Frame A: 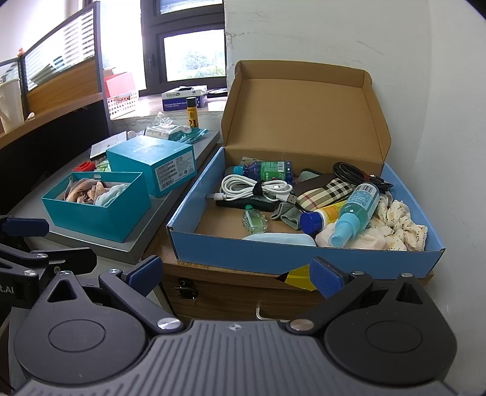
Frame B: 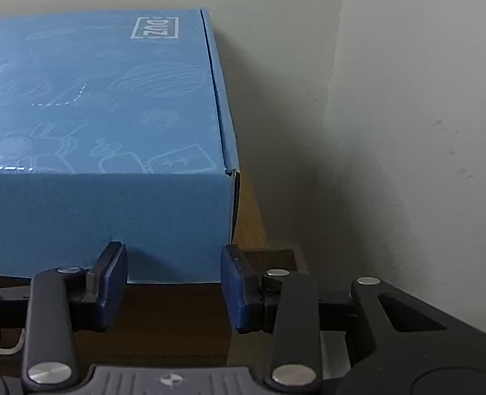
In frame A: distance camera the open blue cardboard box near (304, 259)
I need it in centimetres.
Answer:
21.8 cm.
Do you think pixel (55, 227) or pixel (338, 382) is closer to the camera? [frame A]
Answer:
Pixel (338, 382).
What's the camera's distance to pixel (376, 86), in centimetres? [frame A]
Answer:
45.1 cm.
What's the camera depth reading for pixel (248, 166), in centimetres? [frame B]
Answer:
71.0 cm.
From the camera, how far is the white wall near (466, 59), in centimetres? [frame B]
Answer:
29.7 cm.
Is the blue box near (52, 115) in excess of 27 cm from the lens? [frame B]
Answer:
No.
